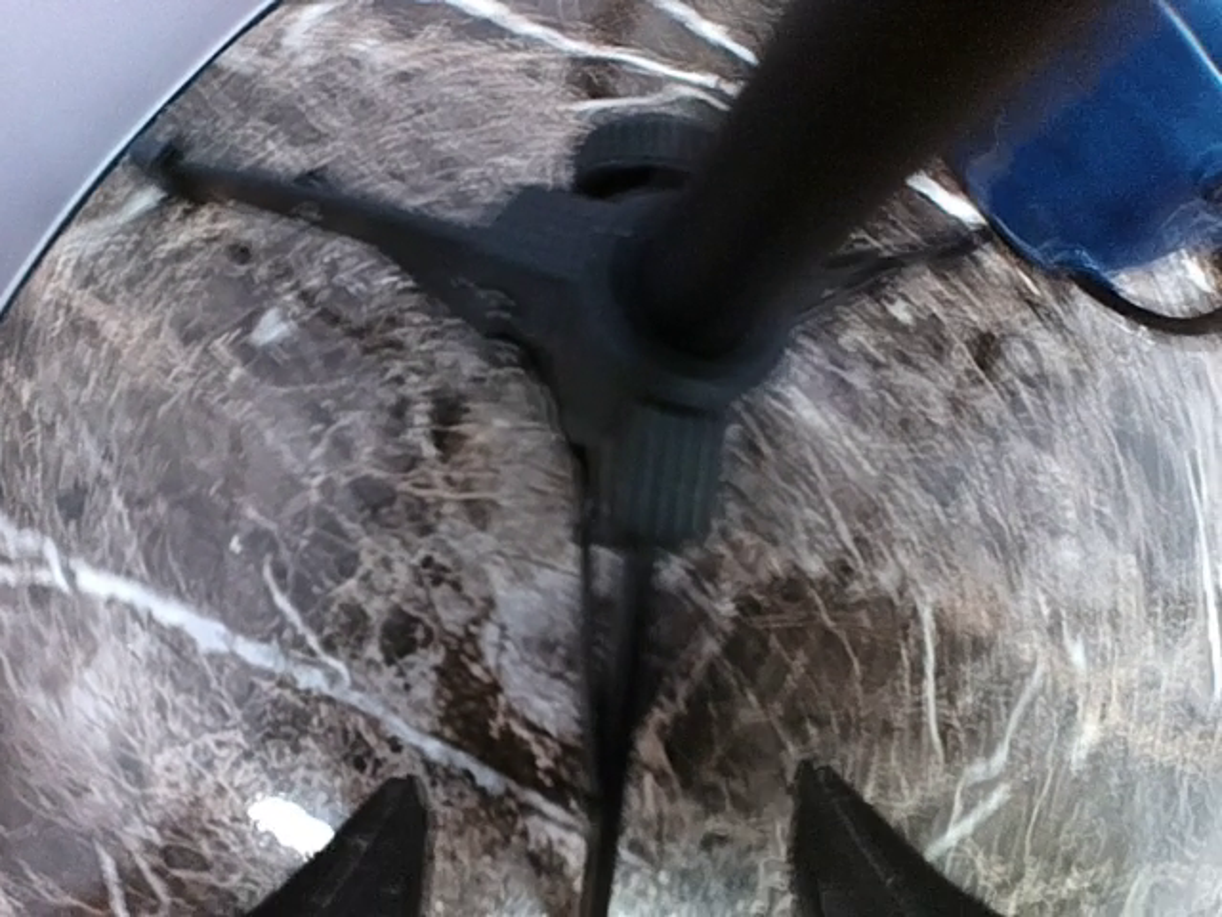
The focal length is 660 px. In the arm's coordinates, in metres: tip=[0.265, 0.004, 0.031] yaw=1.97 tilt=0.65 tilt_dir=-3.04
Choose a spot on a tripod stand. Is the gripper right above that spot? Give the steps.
Tripod stand: pixel (650, 325)
Spot straight below the gripper: (586, 774)
Gap right in the picture: about -0.005 m, ignoring height (the point only appears right of the landing spot because of the viewpoint)
Gap up in the picture: about 0.061 m
Picture right, in the arm's axes = (cos(yaw), sin(yaw)) = (cos(1.97), sin(1.97)) = (-0.389, 0.921)
Picture up, in the arm's axes = (-sin(yaw), cos(yaw)) = (-0.921, -0.389)
Move = gap right * picture right + gap up * picture up = -0.005 * (-0.389, 0.921) + 0.061 * (-0.921, -0.389) = (-0.054, -0.028) m
New position = tip + move = (0.265, 0.004) + (-0.054, -0.028) = (0.211, -0.024) m
Length of the move = sqrt((-0.054)^2 + (-0.028)^2) = 0.061 m
Lined up (within 0.02 m)? 0.061 >= 0.02, so no
